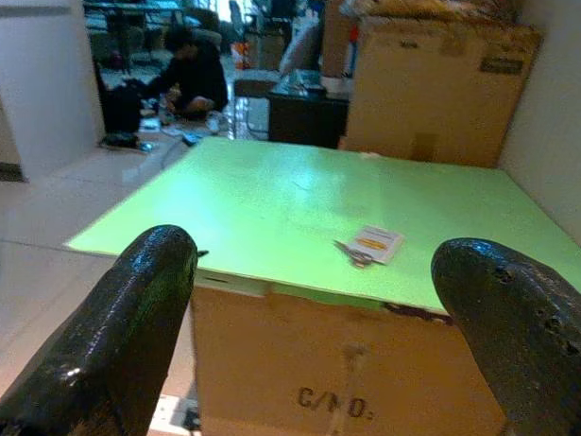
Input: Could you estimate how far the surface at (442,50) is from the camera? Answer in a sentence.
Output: The estimated depth of the surface at (442,50) from the camera is 0.725 metres.
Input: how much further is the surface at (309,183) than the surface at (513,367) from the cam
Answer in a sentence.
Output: Taking the surface at (513,367) as the reference, the surface at (309,183) is farther away by 0.576 metres.
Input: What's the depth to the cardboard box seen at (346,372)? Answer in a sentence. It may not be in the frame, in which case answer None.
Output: The cardboard box seen at (346,372) has a depth from the camera of 0.577 metres.
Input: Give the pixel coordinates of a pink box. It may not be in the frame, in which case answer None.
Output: None
